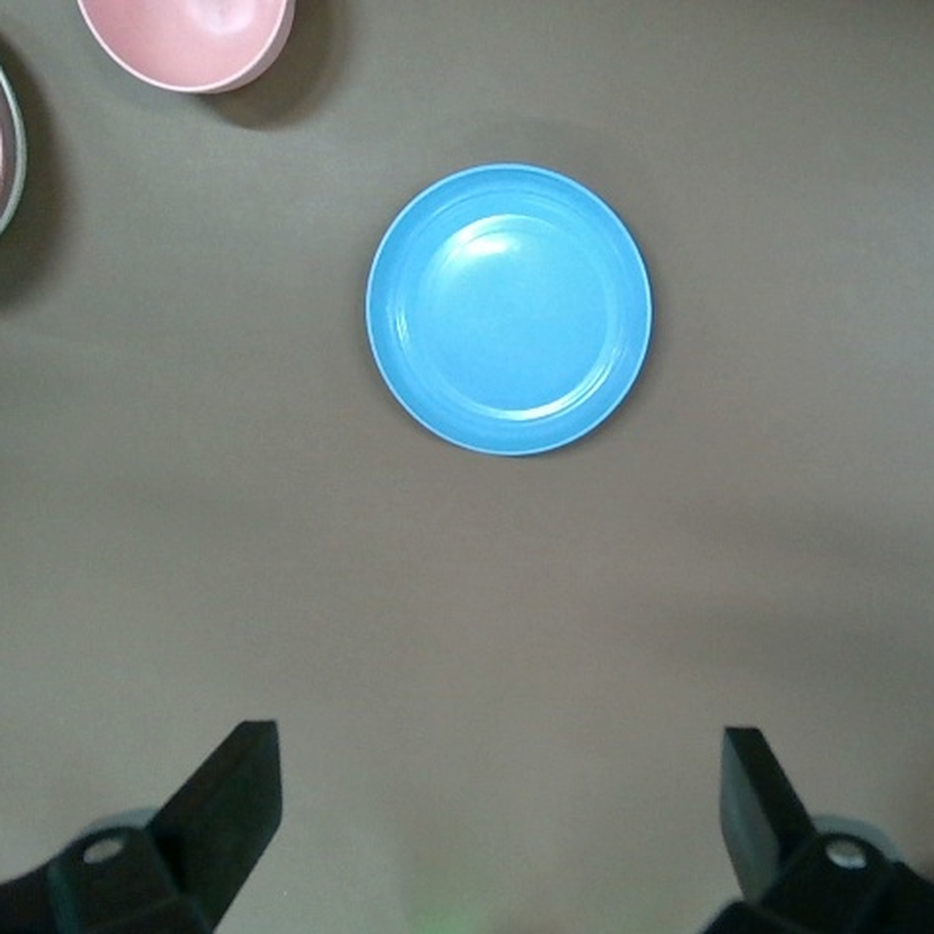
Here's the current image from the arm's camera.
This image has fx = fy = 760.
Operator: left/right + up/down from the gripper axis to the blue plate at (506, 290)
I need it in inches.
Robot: Shift 0.8 in to the left and 5.6 in up.
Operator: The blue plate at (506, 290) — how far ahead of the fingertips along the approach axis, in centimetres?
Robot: 39.1 cm more.
